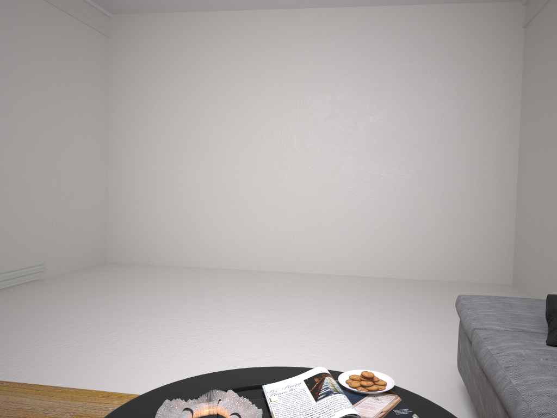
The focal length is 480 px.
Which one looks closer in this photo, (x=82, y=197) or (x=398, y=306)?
(x=398, y=306)

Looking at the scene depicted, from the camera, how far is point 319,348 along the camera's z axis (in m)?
3.14

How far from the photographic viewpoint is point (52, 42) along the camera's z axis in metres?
5.16

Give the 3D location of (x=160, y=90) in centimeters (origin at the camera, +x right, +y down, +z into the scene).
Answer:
(-176, -152, 615)

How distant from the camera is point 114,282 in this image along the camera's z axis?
5.05 metres

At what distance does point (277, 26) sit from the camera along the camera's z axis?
232 inches

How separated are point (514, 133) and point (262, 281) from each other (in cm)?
331

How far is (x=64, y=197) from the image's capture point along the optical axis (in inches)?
215

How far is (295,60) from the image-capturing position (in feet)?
19.2

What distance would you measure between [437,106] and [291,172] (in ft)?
6.19

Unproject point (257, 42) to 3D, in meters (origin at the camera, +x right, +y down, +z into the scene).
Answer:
(-0.50, -2.05, 5.93)

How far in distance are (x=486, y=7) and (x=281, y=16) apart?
7.82 feet

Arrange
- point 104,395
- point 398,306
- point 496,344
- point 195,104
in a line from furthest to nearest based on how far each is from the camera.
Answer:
point 195,104 → point 398,306 → point 104,395 → point 496,344

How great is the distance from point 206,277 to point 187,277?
0.68 ft

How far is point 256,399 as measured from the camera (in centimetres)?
135

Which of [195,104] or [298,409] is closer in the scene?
[298,409]

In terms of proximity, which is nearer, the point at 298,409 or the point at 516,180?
the point at 298,409

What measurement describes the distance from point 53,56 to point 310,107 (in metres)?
2.89

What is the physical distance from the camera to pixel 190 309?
4.03 metres

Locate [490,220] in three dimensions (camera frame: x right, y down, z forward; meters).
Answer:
(2.23, 0.12, 5.58)

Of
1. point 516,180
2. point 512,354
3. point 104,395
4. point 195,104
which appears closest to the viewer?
point 512,354

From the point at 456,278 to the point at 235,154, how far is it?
121 inches

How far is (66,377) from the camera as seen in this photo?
2.56 m
